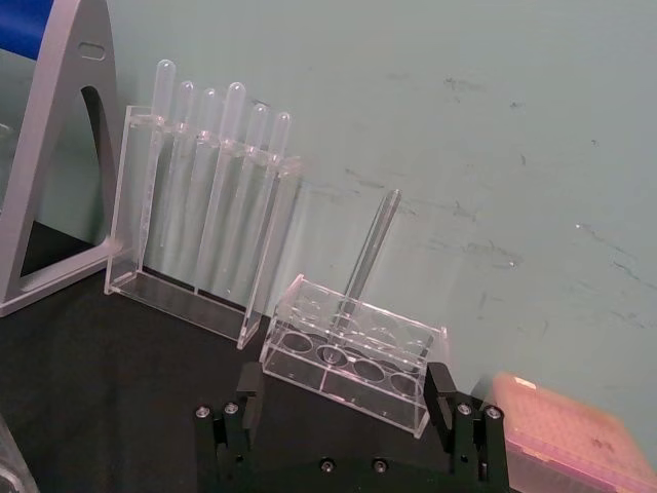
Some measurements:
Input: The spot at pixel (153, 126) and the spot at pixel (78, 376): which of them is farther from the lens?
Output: The spot at pixel (153, 126)
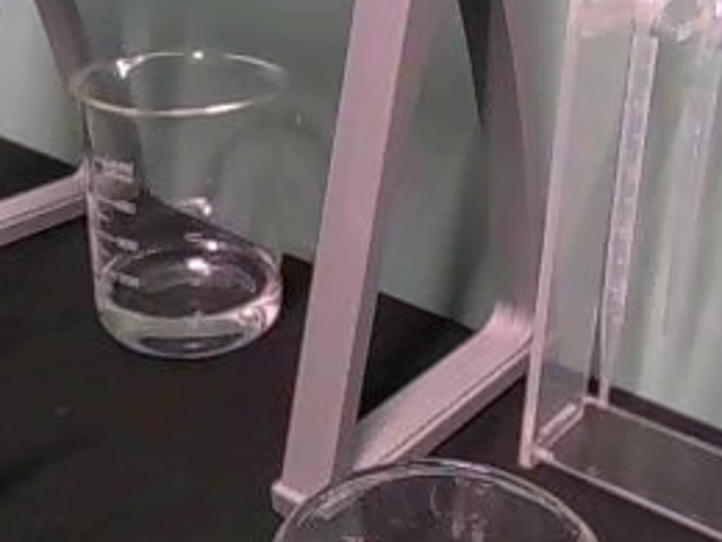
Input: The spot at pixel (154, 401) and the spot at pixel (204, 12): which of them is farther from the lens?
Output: The spot at pixel (204, 12)
